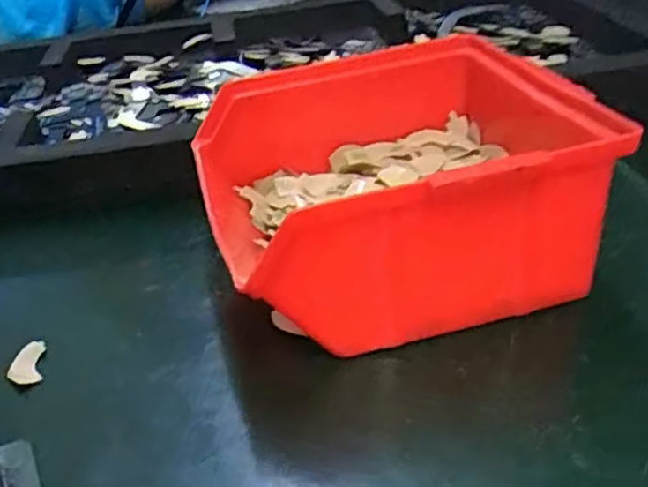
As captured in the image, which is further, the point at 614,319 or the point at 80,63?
the point at 80,63

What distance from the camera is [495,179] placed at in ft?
0.671

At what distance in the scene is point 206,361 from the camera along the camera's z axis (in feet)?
0.805

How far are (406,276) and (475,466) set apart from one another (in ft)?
0.202

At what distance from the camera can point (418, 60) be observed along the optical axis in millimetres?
298

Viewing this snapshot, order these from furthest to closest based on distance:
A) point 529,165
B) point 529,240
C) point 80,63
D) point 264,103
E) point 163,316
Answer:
point 80,63
point 264,103
point 163,316
point 529,240
point 529,165

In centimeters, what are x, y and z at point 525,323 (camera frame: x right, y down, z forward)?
(7.1, 2.8, 24.8)

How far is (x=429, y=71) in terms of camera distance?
30.4cm

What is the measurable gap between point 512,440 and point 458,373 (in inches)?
1.23

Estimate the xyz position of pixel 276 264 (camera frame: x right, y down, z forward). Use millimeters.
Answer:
(-14, 6, 208)

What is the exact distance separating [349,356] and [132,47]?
0.339 m

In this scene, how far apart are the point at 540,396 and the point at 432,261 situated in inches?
2.10

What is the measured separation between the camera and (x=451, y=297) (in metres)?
0.236

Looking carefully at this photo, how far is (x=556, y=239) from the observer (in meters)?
0.232

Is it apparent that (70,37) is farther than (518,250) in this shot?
Yes

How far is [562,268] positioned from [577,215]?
2.2 cm

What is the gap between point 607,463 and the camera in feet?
0.646

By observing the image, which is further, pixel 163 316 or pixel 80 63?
pixel 80 63

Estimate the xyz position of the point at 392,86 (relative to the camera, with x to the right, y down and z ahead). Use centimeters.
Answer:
(3.0, -7.0, 31.1)

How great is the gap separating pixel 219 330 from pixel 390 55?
135mm

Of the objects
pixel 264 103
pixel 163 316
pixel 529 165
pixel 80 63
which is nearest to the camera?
pixel 529 165

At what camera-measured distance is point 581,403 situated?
214 millimetres

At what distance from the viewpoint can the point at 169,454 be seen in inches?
8.37
